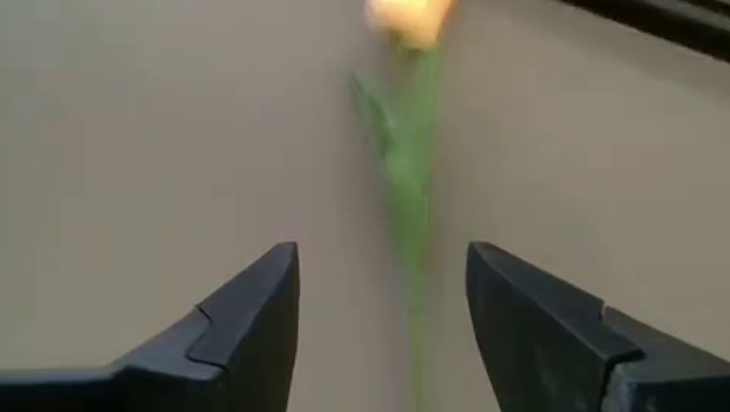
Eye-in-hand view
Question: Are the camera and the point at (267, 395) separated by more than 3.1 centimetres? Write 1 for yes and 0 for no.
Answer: 1

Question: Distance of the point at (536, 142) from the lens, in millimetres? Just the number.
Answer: 234

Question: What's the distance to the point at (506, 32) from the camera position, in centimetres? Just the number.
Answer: 24.8

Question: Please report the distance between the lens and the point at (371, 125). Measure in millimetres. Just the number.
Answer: 245

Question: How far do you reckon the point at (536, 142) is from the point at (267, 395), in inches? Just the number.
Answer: 7.5

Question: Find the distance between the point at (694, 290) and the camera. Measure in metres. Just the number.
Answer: 0.213

